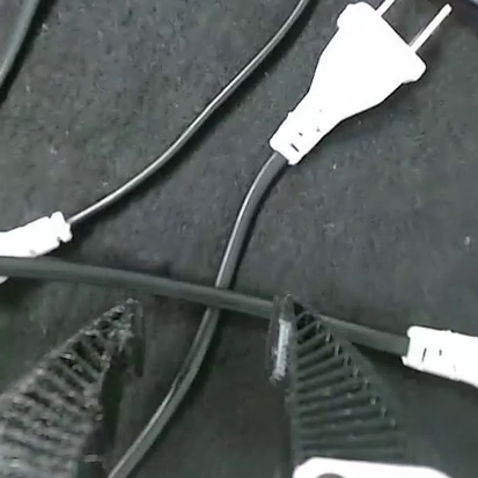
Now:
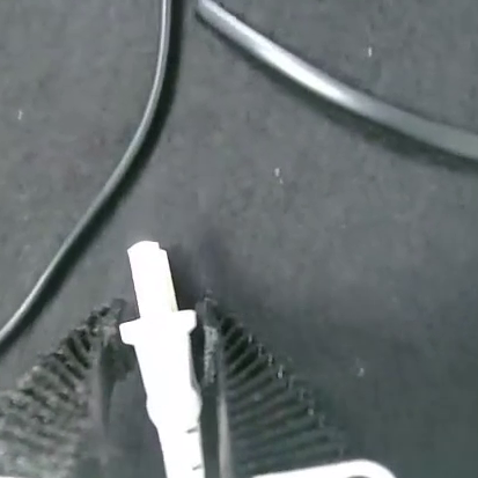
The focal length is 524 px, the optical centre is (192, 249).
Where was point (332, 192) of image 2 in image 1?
[459, 83]
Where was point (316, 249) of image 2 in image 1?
[439, 131]
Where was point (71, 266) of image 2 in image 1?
[213, 125]
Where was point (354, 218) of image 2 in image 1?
[476, 107]
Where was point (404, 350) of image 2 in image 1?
out of view
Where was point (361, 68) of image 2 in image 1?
out of view
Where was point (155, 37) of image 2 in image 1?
out of view
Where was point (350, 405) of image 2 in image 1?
[456, 272]
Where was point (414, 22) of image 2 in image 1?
out of view
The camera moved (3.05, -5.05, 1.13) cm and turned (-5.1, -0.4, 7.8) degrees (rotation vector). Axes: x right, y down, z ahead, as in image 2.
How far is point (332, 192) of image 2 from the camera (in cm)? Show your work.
Match in image 1: (459, 83)
Lens distortion: small
Corrected for the turn = (459, 83) rotated by (5.1, 0.4, -7.8) degrees = (444, -7)
Shift in y = -7 - 192 = -199 px
Pixels from centre = -7 - 249 = -256 px
Depth = (focal length * move down - pixels from centre * move ahead) / shift = (524 * (-5.05) - (-256) * 1.13) / (-199) = (-2646.2 - (-289.28)) / (-199) = -2356.92 / (-199) = 11.8 cm
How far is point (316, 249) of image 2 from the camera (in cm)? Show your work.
Match in image 1: (439, 131)
Lens distortion: small
Corrected for the turn = (439, 131) rotated by (5.1, 0.4, -7.8) degrees = (428, 46)
Shift in y = 46 - 249 = -203 px
Pixels from centre = 46 - 249 = -203 px
Depth = (focal length * move down - pixels from centre * move ahead) / shift = (524 * (-5.05) - (-203) * 1.13) / (-203) = (-2646.2 - (-229.39)) / (-203) = -2416.81 / (-203) = 11.9 cm
